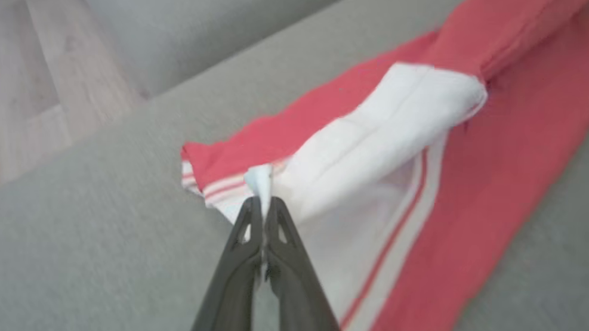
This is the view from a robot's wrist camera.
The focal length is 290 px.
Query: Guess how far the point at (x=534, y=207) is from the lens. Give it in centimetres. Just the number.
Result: 18.0
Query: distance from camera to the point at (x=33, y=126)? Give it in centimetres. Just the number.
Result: 81.1
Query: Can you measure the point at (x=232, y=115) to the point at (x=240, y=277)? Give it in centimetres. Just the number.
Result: 19.7
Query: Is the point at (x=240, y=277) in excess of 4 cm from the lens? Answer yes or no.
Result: yes
